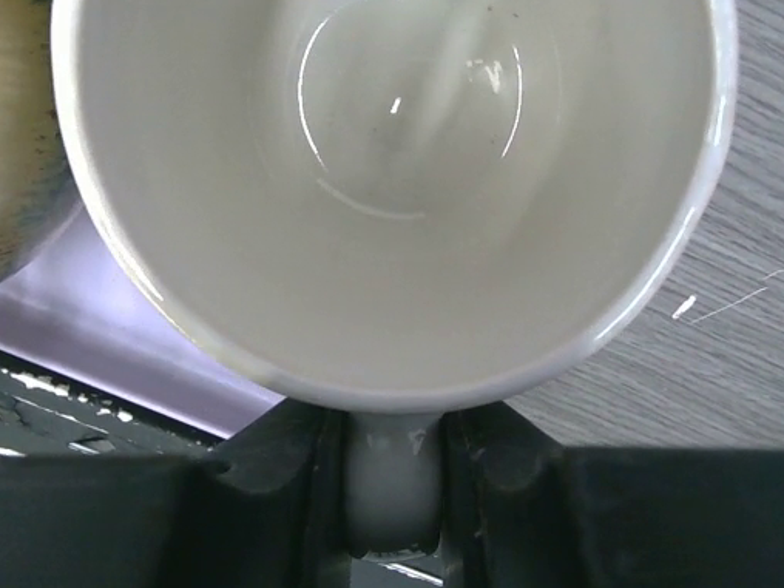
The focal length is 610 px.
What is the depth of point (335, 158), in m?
0.14
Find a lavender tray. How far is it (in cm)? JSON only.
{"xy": [71, 315], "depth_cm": 17.6}
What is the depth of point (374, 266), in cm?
11.6
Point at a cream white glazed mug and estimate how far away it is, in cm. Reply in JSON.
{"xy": [398, 152], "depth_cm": 14.0}
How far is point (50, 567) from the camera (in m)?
0.03
